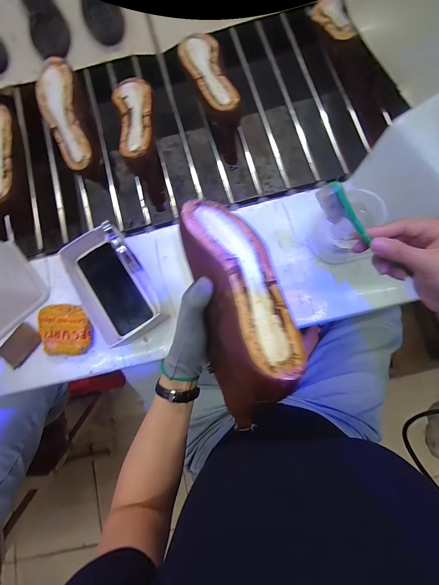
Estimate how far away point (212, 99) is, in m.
0.496
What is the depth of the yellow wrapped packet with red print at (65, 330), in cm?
44.1
